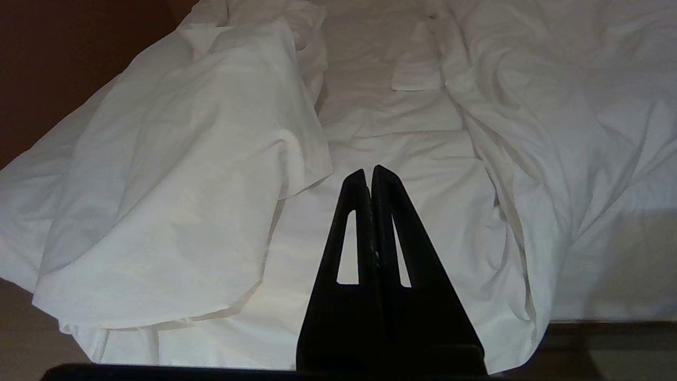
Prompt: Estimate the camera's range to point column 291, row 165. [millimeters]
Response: about 375 millimeters

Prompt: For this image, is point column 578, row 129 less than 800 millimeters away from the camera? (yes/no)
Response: yes

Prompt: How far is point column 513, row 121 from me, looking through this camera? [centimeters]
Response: about 40.4 centimeters

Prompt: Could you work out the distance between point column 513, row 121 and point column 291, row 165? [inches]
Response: about 10.4 inches

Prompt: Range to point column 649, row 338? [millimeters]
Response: about 499 millimeters

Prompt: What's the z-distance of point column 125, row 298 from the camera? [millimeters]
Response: about 358 millimeters

